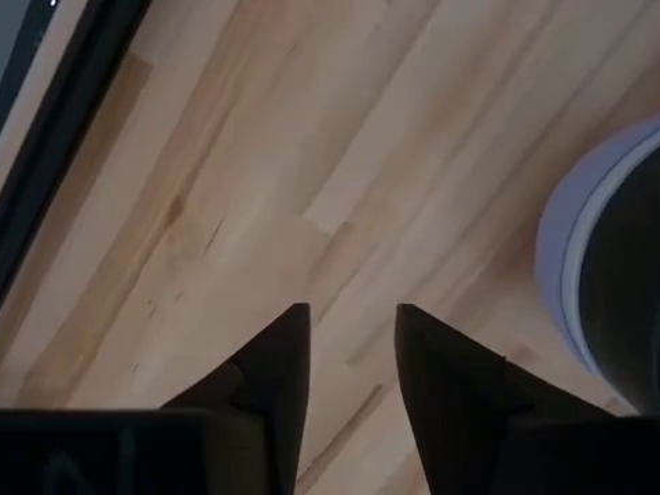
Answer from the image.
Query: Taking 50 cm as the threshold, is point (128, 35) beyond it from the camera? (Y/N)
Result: N
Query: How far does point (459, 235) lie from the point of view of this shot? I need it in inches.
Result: 11.0 in
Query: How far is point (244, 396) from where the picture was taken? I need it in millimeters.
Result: 62 mm
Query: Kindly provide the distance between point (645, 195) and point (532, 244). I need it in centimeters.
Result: 11.6 cm
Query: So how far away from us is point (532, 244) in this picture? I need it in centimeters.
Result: 28.3 cm
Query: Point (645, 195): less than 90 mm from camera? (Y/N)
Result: N
